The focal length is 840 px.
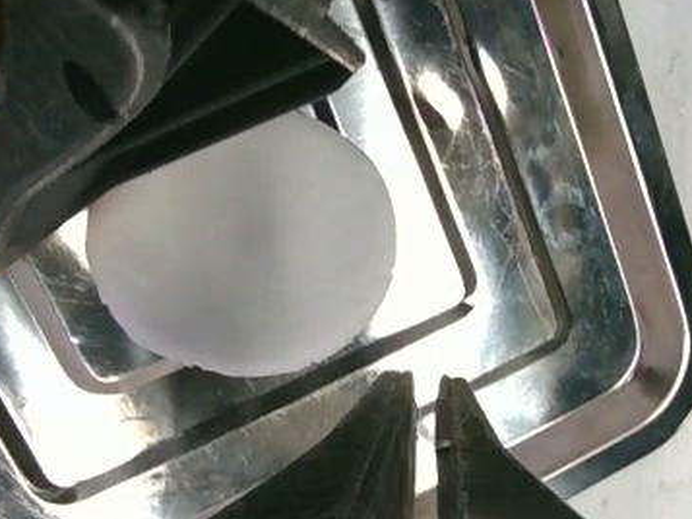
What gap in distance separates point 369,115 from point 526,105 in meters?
0.046

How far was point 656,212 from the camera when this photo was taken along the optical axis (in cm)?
24.8

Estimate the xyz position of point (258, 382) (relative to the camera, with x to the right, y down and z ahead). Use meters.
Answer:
(-0.023, 0.034, 0.237)

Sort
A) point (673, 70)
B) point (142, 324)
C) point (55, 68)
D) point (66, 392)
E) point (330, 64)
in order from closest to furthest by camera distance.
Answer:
point (55, 68) → point (330, 64) → point (142, 324) → point (66, 392) → point (673, 70)

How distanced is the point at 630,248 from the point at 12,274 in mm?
173

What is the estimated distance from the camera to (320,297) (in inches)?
8.27

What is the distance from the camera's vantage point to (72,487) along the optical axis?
231 mm

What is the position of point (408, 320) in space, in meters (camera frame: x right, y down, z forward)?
(0.019, 0.018, 0.242)

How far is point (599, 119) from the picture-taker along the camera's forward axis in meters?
0.241

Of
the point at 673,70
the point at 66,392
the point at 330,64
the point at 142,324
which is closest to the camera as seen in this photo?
the point at 330,64

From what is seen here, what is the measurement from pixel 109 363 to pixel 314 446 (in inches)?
5.29

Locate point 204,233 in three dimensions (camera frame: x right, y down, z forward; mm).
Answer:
(-32, -6, 203)

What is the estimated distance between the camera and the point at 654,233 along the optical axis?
0.250 meters

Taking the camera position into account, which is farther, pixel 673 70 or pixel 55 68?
pixel 673 70

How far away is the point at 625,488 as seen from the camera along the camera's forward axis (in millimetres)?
262

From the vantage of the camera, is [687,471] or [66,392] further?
[687,471]

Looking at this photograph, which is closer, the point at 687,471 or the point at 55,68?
the point at 55,68

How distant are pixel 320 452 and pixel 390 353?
0.130 m

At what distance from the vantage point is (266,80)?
140 millimetres

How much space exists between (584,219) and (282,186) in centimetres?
9.7

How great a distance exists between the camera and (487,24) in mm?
234

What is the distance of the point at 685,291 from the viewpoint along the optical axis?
255 mm

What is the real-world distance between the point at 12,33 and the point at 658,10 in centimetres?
20.1
